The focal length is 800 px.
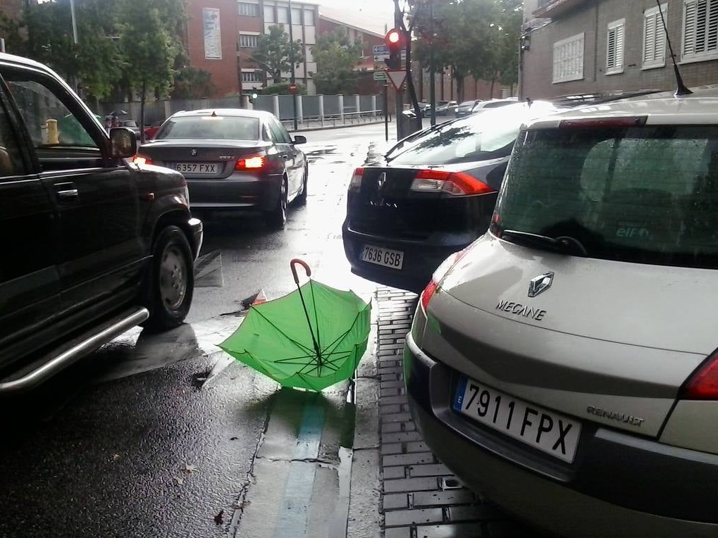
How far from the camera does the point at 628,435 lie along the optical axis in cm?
218

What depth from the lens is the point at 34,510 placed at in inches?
134

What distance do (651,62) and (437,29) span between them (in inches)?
251

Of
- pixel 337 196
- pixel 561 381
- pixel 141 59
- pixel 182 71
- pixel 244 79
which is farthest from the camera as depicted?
pixel 244 79

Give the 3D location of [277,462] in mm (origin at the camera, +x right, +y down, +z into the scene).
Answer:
(-389, 930, 3851)

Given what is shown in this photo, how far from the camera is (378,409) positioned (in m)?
4.44

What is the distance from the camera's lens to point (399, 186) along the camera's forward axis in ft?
18.1

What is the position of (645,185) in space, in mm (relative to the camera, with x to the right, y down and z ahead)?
(929, -270, 2576)

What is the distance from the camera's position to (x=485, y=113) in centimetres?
645

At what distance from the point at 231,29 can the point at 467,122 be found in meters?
71.1

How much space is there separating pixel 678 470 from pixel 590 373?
34 cm

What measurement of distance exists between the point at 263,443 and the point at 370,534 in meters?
1.04

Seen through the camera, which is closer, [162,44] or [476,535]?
[476,535]

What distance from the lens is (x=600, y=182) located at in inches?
108

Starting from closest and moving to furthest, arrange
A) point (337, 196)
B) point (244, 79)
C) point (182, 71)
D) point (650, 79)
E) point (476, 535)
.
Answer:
point (476, 535) → point (337, 196) → point (650, 79) → point (182, 71) → point (244, 79)

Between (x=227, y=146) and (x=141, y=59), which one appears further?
(x=141, y=59)

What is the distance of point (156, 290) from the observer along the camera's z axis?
5738 millimetres

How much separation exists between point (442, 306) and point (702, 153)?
3.36 feet

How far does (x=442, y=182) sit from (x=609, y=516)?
10.8 feet

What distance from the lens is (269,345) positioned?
4607 mm

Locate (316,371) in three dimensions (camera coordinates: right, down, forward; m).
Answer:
(-0.24, 0.59, 4.57)

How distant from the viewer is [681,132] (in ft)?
8.26

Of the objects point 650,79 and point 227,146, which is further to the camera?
point 650,79
